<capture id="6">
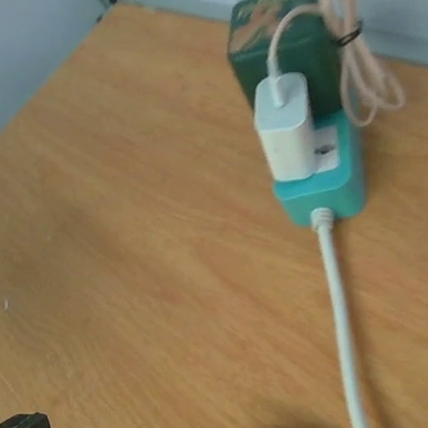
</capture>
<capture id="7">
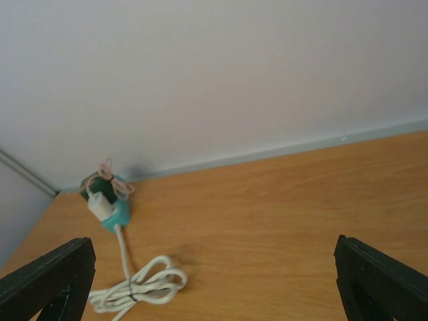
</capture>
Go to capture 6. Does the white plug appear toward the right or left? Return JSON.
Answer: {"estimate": "right"}
